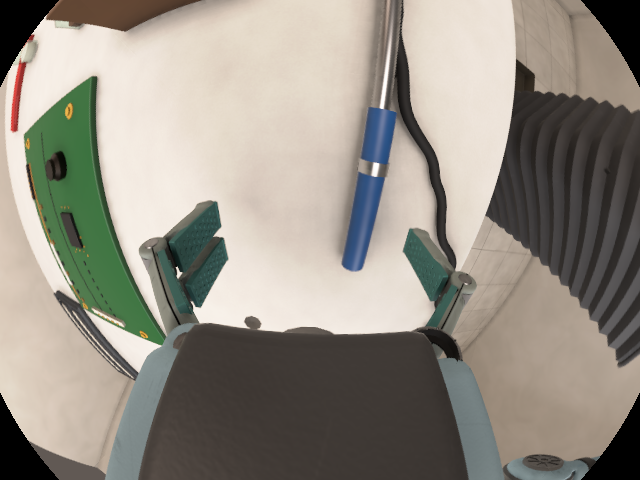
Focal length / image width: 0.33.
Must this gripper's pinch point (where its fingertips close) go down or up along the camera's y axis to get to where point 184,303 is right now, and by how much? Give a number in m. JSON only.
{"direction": "down", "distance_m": 0.022}

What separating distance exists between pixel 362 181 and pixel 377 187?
0.01 meters

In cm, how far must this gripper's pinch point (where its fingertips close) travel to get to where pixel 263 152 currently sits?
8.6

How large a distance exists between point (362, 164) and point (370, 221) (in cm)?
4.7

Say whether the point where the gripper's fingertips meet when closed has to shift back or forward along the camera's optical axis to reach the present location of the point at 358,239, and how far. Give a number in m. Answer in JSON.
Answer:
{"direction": "forward", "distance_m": 0.045}

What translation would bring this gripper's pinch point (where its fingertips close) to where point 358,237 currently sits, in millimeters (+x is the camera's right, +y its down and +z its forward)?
(36, 1, 44)

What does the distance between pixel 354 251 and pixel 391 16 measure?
0.639 feet

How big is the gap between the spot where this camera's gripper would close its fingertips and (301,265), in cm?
9.3

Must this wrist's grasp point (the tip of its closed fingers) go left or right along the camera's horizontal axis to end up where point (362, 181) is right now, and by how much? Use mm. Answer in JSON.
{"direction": "right", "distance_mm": 36}

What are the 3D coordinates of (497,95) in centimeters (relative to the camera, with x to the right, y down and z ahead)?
(17.2, -14.0, 12.1)

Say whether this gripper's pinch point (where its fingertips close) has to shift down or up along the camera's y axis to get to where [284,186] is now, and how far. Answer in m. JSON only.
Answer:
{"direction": "up", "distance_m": 0.043}

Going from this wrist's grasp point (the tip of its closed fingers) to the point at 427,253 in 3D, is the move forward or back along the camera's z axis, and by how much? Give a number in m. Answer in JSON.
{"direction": "back", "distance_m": 0.027}

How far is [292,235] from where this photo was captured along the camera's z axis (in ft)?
0.66

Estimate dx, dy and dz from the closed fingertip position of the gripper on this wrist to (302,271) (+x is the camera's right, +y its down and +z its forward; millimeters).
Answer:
(-15, 36, 91)

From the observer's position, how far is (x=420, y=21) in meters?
0.10

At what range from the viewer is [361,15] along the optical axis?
0.10 m

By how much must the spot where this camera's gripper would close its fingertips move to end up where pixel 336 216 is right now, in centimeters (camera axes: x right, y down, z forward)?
(1.8, -1.8, 5.9)

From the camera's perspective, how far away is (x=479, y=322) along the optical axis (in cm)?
153.2

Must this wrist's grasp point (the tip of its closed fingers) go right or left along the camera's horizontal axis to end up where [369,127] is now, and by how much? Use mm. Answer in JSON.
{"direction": "right", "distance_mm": 39}

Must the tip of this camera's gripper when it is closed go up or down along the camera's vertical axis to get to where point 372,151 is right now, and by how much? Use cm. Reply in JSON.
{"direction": "up", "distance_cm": 6.0}
